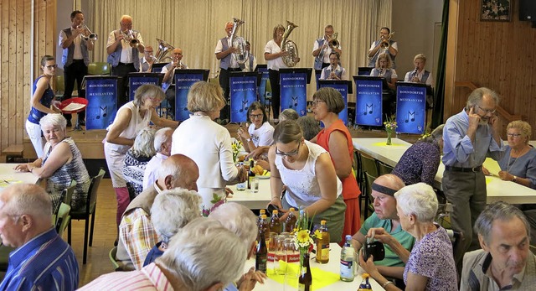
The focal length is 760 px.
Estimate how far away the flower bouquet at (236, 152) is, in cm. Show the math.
Opposite edges: (233, 137), (237, 163)
Physical size ≈ 24.3 cm
Apparent size = √((237 − 233)² + (163 − 137)²) = 26 px
Distance = focal length × physical size / apparent size = 760 × 24.3 / 26 = 710.3 cm
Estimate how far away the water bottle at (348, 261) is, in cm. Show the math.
Opposite edges: (348, 234), (348, 282)
Physical size ≈ 24.9 cm
Apparent size = 282 − 234 = 48 px
Distance = focal length × physical size / apparent size = 760 × 24.9 / 48 = 394.2 cm
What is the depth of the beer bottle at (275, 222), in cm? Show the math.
Opposite edges: (276, 209), (275, 233)
Physical size ≈ 14.0 cm
Apparent size = √((276 − 275)² + (233 − 209)²) = 24 px
Distance = focal length × physical size / apparent size = 760 × 14.0 / 24 = 443.3 cm
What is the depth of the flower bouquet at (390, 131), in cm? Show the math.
Opposite edges: (388, 117), (391, 144)
Physical size ≈ 32.5 cm
Apparent size = √((391 − 388)² + (144 − 117)²) = 27 px
Distance = focal length × physical size / apparent size = 760 × 32.5 / 27 = 914.8 cm
